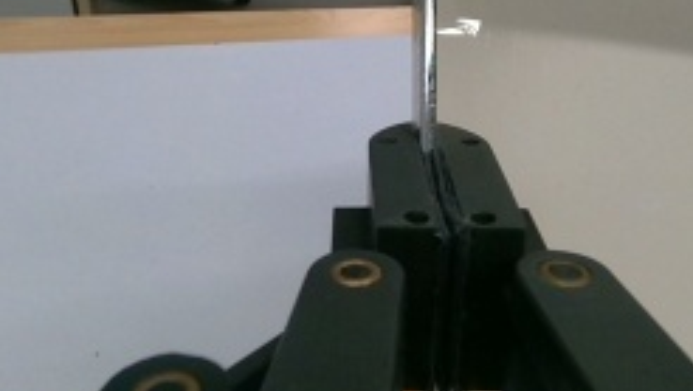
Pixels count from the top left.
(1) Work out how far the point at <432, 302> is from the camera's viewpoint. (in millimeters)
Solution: 82 mm
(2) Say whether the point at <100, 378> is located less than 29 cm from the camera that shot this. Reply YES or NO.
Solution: YES
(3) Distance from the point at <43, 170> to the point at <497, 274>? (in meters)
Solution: 0.26 m
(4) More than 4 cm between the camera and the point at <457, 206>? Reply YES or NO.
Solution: YES
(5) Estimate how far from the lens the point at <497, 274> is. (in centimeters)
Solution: 8 cm
